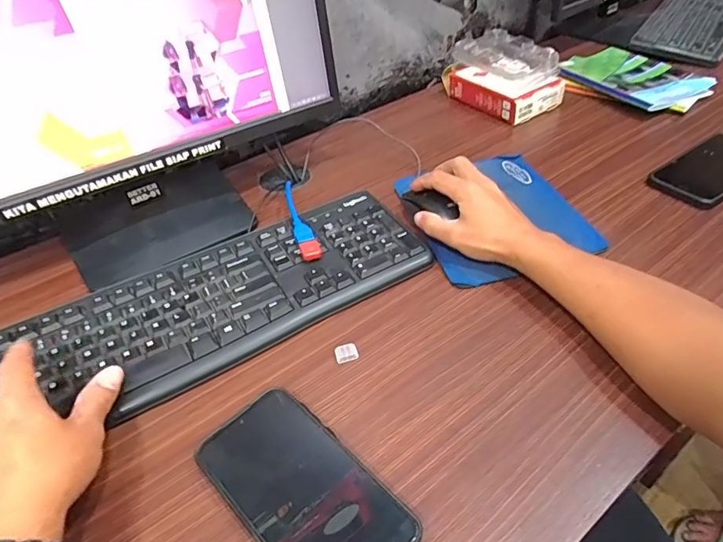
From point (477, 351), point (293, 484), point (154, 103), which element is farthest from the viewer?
point (154, 103)

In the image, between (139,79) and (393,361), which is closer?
(393,361)

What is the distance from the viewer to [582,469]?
1.030 ft

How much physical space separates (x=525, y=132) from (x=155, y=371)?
596mm

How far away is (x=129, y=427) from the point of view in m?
0.387

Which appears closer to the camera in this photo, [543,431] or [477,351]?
[543,431]

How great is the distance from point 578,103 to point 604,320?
0.504m

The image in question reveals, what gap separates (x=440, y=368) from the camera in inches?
15.29

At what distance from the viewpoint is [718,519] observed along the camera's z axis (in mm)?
887

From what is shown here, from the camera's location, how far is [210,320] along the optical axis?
433mm

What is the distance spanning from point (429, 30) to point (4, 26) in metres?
0.591

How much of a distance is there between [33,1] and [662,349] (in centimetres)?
56.4

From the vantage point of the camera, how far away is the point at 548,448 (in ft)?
1.073

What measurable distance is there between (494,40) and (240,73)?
42.9 cm

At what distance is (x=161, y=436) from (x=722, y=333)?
0.418 meters

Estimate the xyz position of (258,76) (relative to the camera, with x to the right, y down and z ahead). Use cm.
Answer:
(-11.1, -21.3, 54.0)

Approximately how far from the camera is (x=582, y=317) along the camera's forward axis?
376mm

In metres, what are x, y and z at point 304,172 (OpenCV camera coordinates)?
(-0.074, -0.129, 0.642)

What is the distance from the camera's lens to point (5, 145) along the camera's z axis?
0.457 meters

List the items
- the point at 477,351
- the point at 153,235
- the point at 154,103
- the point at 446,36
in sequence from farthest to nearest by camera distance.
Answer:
the point at 446,36, the point at 153,235, the point at 154,103, the point at 477,351

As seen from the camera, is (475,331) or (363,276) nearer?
(475,331)

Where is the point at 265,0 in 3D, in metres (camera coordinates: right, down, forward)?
(-0.096, -0.274, 0.505)

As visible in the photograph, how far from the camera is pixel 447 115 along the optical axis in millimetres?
756
